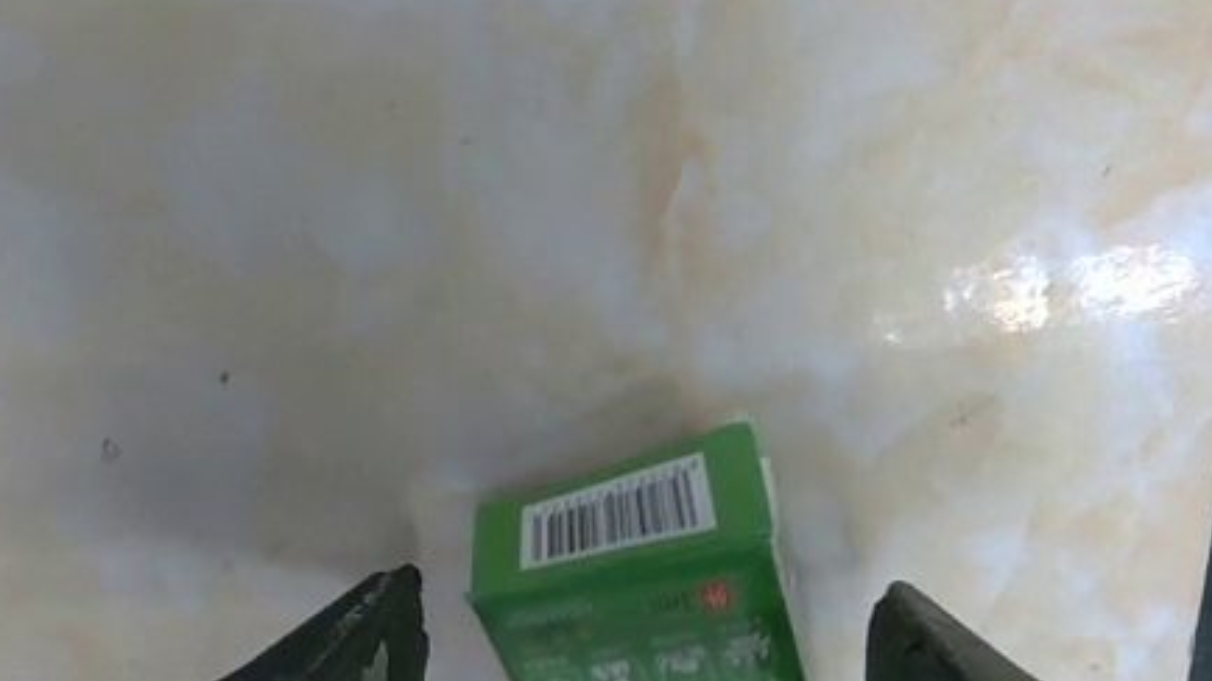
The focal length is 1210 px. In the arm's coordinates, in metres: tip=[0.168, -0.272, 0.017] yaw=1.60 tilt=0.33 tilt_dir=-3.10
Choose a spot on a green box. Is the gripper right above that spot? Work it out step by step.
Green box: pixel (626, 598)
Where the gripper would land: (634, 614)
Gap right in the picture ~ -0.001 m
Gap up in the picture ~ 0.011 m
Picture right, in the arm's axes = (cos(yaw), sin(yaw)) = (cos(1.60), sin(1.60)) = (-0.029, 1.000)
Picture up, in the arm's axes = (-sin(yaw), cos(yaw)) = (-1.000, -0.029)
Move = gap right * picture right + gap up * picture up = -0.001 * (-0.029, 1.000) + 0.011 * (-1.000, -0.029) = (-0.011, -0.001) m
New position = tip + move = (0.168, -0.272) + (-0.011, -0.001) = (0.157, -0.273) m
Distance to move = sqrt((-0.011)**2 + (-0.001)**2) = 0.011 m
Lined up (within 0.02 m)? 0.011 < 0.02, so yes
